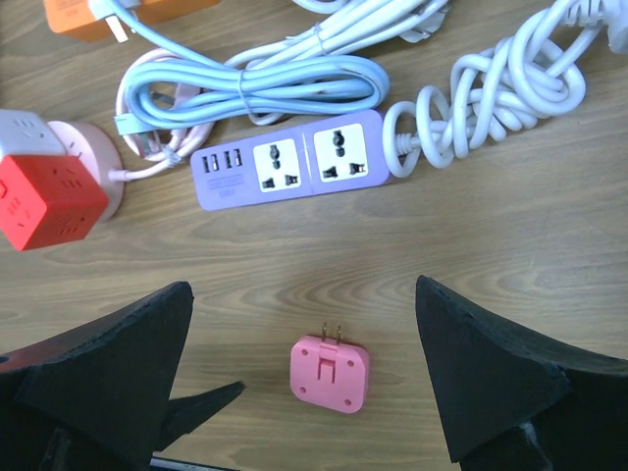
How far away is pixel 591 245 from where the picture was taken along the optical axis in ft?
0.810

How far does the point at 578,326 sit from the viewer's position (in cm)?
25.9

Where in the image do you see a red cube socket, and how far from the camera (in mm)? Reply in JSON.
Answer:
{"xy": [44, 201], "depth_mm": 296}

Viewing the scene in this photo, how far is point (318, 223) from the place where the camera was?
31.2cm

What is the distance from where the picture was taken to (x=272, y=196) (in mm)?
285

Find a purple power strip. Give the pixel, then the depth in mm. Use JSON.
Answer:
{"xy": [294, 162], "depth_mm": 271}

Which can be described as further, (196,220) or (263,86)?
(196,220)

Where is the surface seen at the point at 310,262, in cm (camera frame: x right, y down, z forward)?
(-0.4, 2.0, 32.2)

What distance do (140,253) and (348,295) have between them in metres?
0.217

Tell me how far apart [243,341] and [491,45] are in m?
0.307

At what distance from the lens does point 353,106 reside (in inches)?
9.90

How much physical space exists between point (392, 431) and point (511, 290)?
156 mm

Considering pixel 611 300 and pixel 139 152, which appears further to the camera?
pixel 139 152

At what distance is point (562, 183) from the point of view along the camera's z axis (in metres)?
0.246

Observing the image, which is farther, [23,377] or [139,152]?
[139,152]

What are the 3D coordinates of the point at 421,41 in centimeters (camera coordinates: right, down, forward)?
(7.1, -13.3, 25.9)

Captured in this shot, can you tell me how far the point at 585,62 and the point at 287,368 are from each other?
31.5 cm

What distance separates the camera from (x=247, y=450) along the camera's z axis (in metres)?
0.388

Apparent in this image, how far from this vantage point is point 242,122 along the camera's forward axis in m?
0.318
